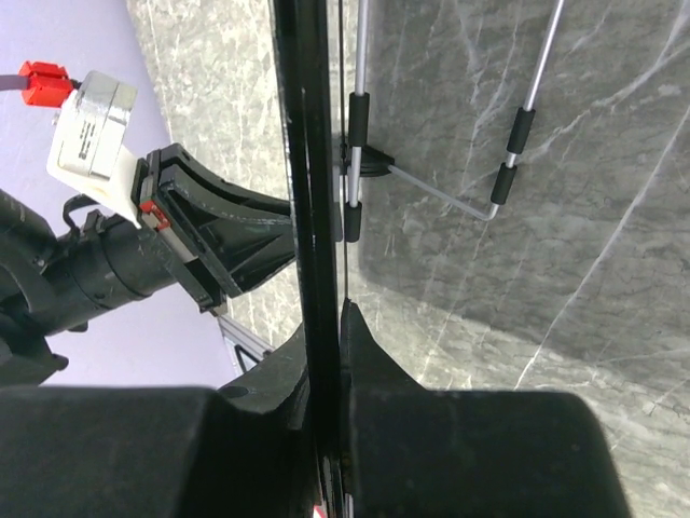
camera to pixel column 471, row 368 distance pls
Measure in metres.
~0.381 metres

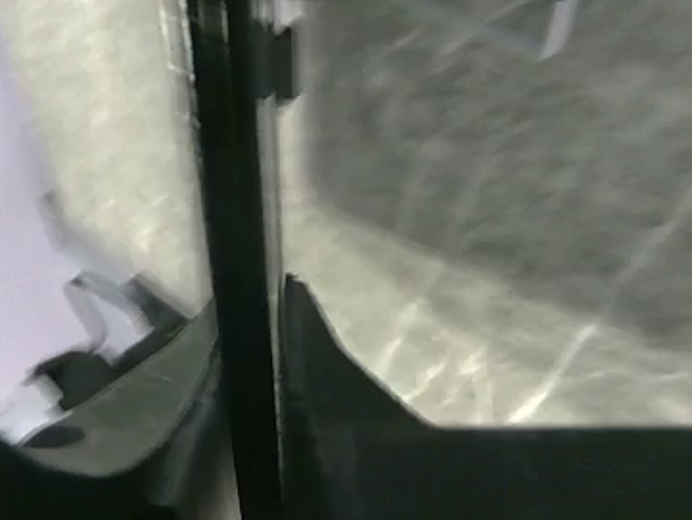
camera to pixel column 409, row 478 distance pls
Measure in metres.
~0.043 metres

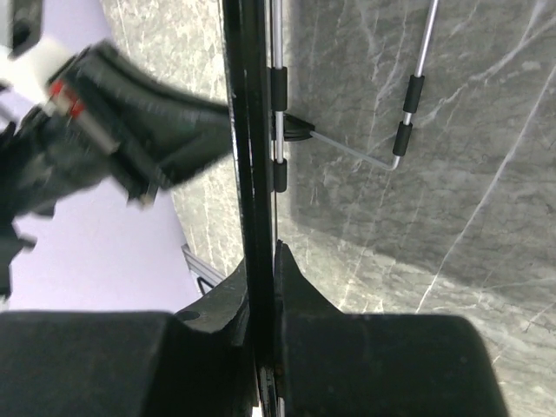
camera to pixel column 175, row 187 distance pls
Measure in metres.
~0.255 metres

